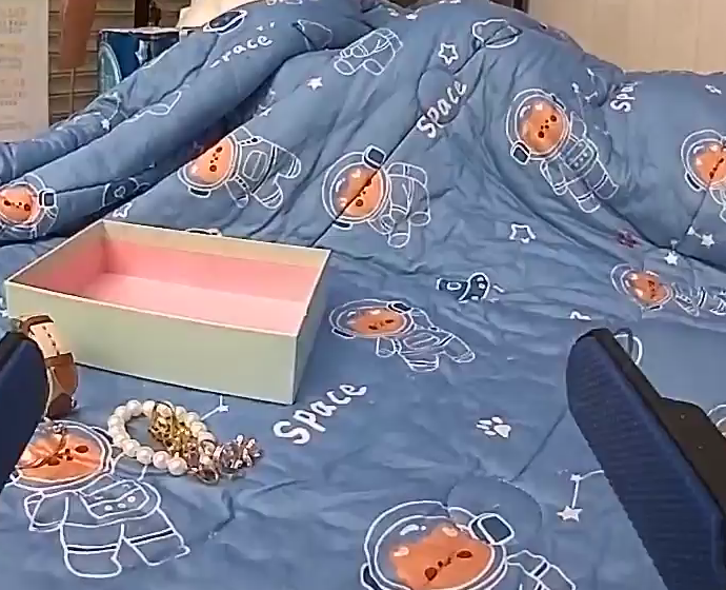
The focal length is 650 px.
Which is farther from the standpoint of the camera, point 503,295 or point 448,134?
point 448,134

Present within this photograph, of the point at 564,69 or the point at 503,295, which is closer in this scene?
the point at 503,295

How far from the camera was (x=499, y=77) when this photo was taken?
0.621 metres

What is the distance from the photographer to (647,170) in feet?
1.957

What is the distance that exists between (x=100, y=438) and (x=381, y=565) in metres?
0.164

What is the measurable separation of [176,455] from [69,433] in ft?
0.204

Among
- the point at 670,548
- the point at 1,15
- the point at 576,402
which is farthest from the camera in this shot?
the point at 1,15

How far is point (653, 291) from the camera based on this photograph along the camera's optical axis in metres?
0.569

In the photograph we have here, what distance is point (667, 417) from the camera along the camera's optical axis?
0.287ft

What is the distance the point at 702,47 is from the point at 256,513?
1.396 meters

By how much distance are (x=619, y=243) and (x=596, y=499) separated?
0.353 m

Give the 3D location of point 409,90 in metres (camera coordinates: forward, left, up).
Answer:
(0.610, -0.048, 0.198)

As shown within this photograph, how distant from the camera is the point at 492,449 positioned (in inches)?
14.46

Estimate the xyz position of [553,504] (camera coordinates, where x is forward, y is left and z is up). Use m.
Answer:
(0.327, -0.102, -0.116)

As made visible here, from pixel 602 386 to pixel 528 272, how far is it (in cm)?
49.9

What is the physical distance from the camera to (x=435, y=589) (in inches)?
10.61

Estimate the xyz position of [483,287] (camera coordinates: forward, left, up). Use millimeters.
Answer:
(576, -108, 5)

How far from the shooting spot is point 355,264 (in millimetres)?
597

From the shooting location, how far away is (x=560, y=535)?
0.998 ft

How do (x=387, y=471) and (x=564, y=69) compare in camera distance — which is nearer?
(x=387, y=471)

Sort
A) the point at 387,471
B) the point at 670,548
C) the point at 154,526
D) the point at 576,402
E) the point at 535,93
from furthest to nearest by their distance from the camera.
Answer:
the point at 535,93 → the point at 387,471 → the point at 154,526 → the point at 576,402 → the point at 670,548

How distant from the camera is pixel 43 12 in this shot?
0.705 m

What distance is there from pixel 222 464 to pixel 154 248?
0.810 feet
